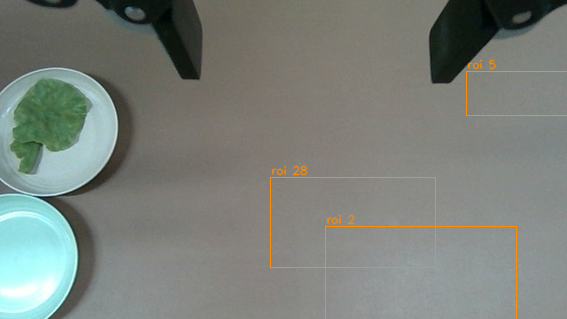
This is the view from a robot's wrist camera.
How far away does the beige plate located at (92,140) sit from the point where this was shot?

58.2 centimeters

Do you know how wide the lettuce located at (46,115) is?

13.1 centimeters

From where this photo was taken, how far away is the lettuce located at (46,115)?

58.2 centimeters

